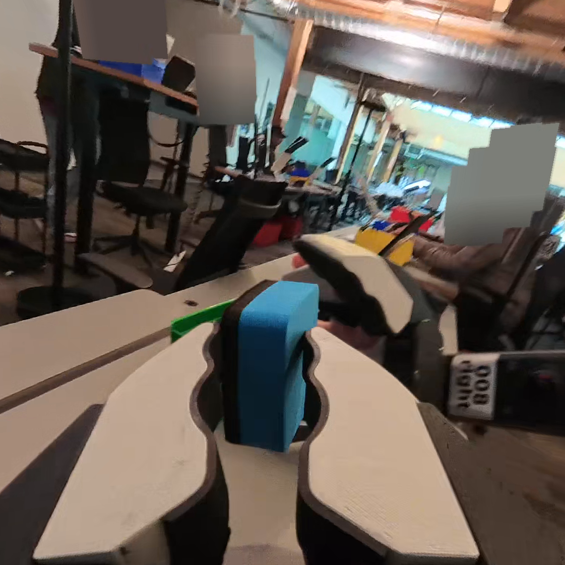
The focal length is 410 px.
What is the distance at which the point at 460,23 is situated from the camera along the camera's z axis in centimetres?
553.3

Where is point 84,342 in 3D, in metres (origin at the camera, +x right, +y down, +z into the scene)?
(-0.330, 0.108, 0.654)

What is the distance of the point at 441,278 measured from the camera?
2157 mm

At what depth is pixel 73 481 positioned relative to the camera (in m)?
0.066

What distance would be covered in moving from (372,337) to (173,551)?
0.197 metres

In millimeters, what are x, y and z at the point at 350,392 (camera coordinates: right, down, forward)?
(16, 28, 95)

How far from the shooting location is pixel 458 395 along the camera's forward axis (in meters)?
0.249

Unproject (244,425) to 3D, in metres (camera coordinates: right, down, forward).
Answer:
(-0.013, 0.049, 0.127)

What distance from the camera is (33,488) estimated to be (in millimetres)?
65

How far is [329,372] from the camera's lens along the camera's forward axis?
0.334 ft

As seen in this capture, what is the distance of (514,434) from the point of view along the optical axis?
231.2 centimetres

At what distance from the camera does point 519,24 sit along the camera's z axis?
5433 millimetres

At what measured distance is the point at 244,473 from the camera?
47.3cm
